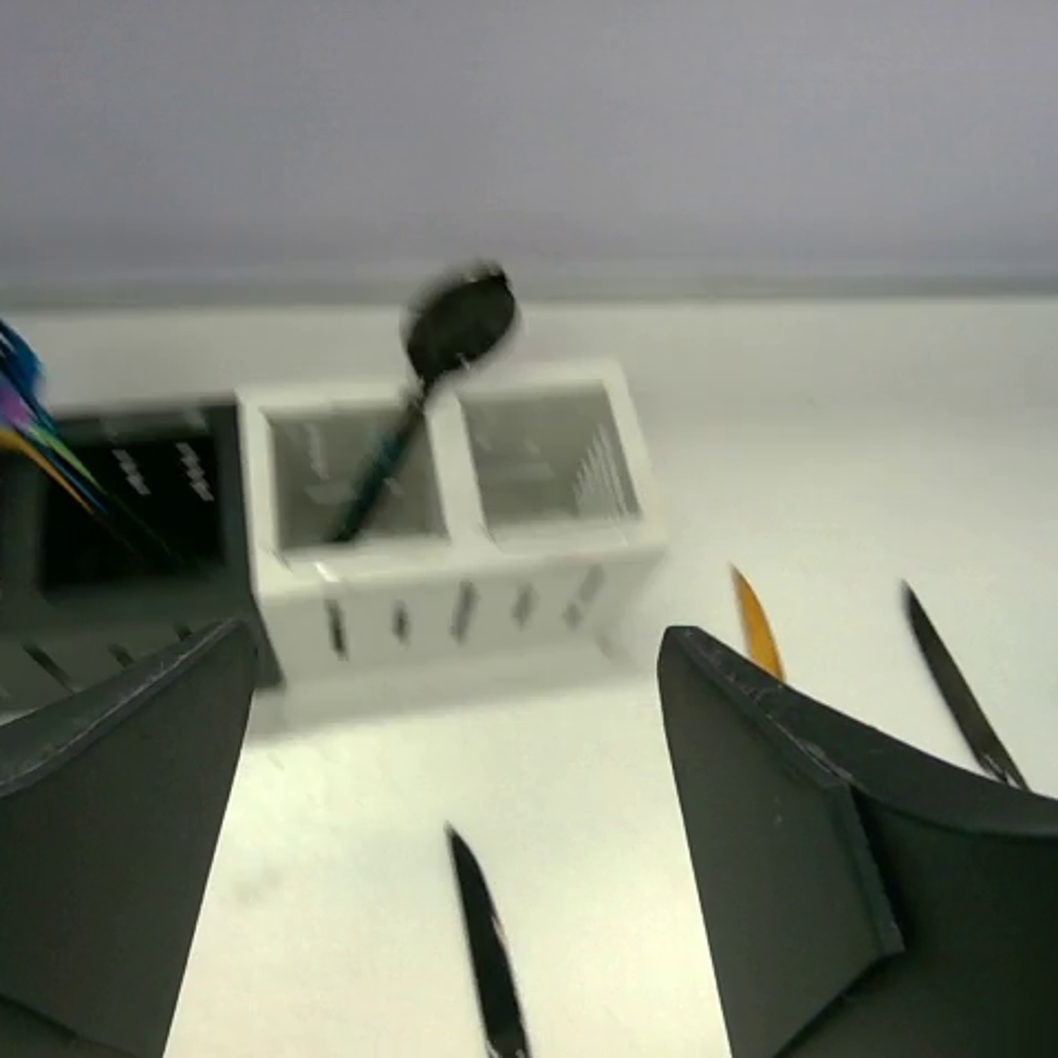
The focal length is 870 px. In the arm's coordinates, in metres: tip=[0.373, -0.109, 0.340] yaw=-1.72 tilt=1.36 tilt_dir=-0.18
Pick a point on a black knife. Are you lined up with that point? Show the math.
Black knife: at (503, 1019)
Where the gripper would land if lowered vertically: (388, 868)
Error right in the image ≈ 0.059 m
Error up in the image ≈ -0.069 m
Image right, in the arm's axes = (cos(yaw), sin(yaw)) = (cos(-1.72), sin(-1.72)) = (-0.149, -0.989)
Image up, in the arm's axes = (-sin(yaw), cos(yaw)) = (0.989, -0.149)
Move = error right * image right + error up * image up = 0.059 * (-0.149, -0.989) + (-0.069) * (0.989, -0.149) = (-0.077, -0.048) m
Target = tip + move = (0.373, -0.109) + (-0.077, -0.048) = (0.296, -0.157) m
Distance to move = sqrt((-0.077)^2 + (-0.048)^2) = 0.091 m
Lined up (within 0.02 m)? 0.091 >= 0.02, so no
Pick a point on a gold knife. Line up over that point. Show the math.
Gold knife: at (752, 607)
Where the gripper would land if lowered vertically: (388, 868)
Error right in the image ≈ 0.212 m
Error up in the image ≈ 0.153 m
Image right, in the arm's axes = (cos(yaw), sin(yaw)) = (cos(-1.72), sin(-1.72)) = (-0.149, -0.989)
Image up, in the arm's axes = (-sin(yaw), cos(yaw)) = (0.989, -0.149)
Move = error right * image right + error up * image up = 0.212 * (-0.149, -0.989) + 0.153 * (0.989, -0.149) = (0.120, -0.232) m
Target = tip + move = (0.373, -0.109) + (0.120, -0.232) = (0.493, -0.341) m
Distance to move = sqrt(0.120^2 + (-0.232)^2) = 0.261 m
Already lined up (within 0.02 m)? 0.261 >= 0.02, so no
